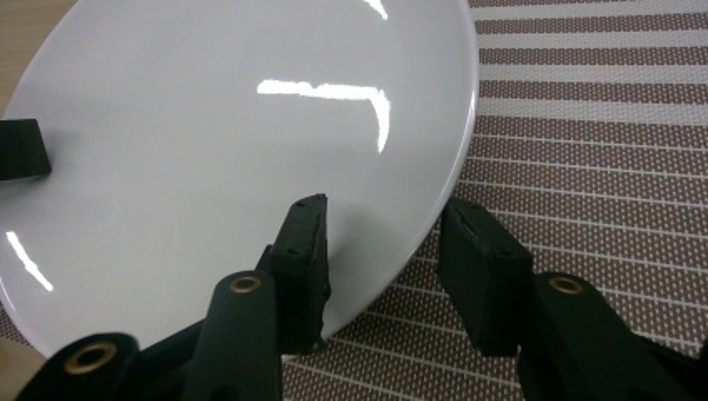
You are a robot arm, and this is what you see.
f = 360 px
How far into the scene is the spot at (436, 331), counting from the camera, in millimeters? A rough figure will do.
135
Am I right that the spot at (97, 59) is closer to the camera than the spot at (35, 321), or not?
no
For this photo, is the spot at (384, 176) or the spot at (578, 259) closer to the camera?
spot at (384, 176)
